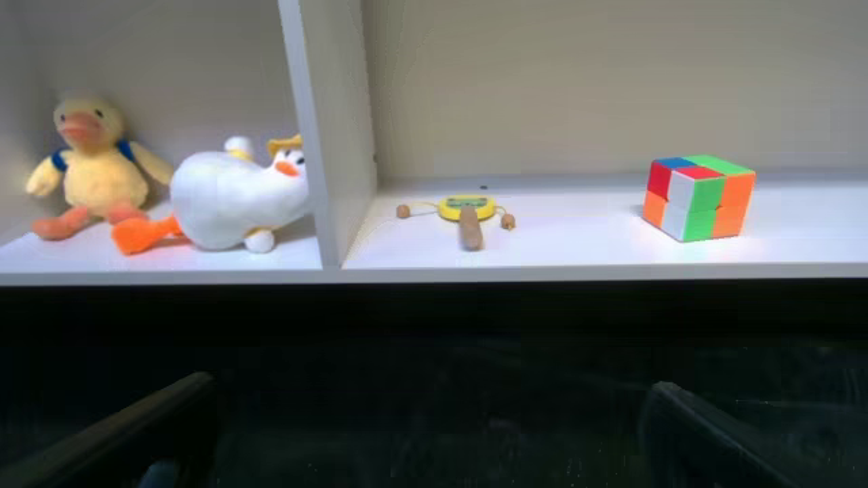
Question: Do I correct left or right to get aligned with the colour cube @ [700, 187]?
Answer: The answer is right.

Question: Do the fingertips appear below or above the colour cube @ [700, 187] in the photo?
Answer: The fingertips appear below the colour cube @ [700, 187] in the photo.

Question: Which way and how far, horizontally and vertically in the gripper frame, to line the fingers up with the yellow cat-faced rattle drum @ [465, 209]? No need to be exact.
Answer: You'd move 2 centimetres to the right and 7 centimetres down.

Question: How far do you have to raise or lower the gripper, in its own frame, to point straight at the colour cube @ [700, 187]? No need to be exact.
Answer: The up/down move of the end effector in its own frame that lines it up with the colour cube @ [700, 187] is 4 centimetres down.

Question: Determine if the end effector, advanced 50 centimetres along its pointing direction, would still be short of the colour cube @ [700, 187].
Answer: No.

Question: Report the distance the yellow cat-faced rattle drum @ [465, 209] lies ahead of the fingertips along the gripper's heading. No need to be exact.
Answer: That'd be 27 centimetres.

